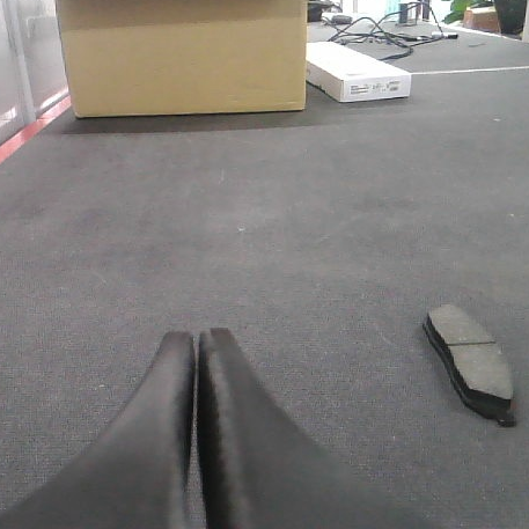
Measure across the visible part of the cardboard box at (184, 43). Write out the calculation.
True span ≈ 45.4 cm
Edge pixels: (62, 48), (304, 39)
Span in the image = sqrt((304 - 62)^2 + (48 - 39)^2) = 242 px
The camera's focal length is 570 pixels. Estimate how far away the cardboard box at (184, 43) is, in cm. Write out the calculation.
Depth = focal length * true span / span in the image = 570 * 45.4 / 242 = 106.9 cm
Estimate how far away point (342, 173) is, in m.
0.755
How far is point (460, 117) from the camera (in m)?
0.980
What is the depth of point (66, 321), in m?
0.463
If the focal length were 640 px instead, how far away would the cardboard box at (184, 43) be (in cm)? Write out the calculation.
Depth = focal length * true span / span in the image = 640 * 45.4 / 242 = 120.1 cm
